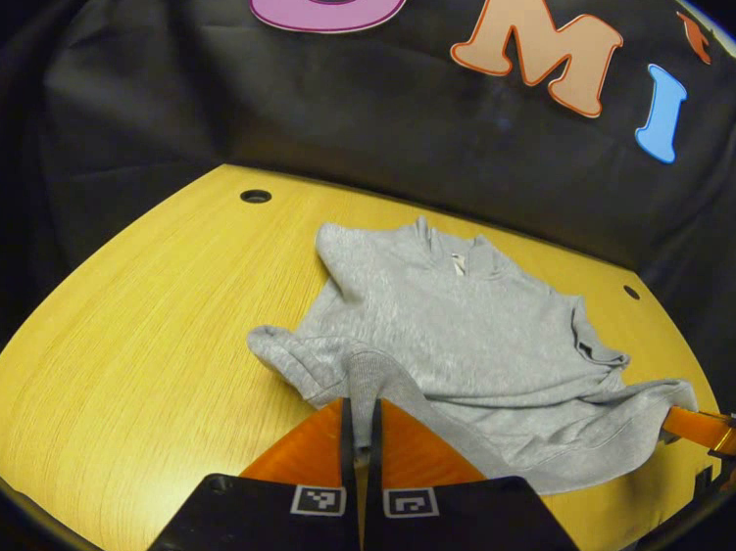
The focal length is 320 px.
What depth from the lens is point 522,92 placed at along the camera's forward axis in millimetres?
404

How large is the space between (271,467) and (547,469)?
0.704 ft

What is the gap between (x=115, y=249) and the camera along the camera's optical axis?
0.294 metres

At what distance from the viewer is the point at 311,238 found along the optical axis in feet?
1.333

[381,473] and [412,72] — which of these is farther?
[412,72]

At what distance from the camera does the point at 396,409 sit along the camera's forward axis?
0.429 feet

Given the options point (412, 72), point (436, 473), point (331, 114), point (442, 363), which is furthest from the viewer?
point (331, 114)

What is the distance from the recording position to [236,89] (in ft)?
1.419

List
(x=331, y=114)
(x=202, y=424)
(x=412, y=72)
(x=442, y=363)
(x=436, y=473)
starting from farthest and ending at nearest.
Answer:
1. (x=331, y=114)
2. (x=412, y=72)
3. (x=442, y=363)
4. (x=202, y=424)
5. (x=436, y=473)

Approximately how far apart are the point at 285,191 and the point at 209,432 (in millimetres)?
439

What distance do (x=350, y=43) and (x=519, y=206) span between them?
1.506ft

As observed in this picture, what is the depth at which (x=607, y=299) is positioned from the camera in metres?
0.476

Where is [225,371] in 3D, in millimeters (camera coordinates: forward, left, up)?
(222, 114, -87)

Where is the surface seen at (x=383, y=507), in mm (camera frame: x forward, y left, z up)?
(62, -4, -70)

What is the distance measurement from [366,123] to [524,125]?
0.283 meters

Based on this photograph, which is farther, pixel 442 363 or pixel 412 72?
pixel 412 72

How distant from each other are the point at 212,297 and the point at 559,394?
0.358m

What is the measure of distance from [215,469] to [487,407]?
22.0cm

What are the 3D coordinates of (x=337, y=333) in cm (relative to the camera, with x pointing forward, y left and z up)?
(24.4, 2.4, -5.2)

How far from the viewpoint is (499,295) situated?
14.35 inches

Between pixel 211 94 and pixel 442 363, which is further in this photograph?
pixel 211 94

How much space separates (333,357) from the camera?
0.189 meters

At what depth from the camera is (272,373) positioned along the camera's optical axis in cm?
23.3
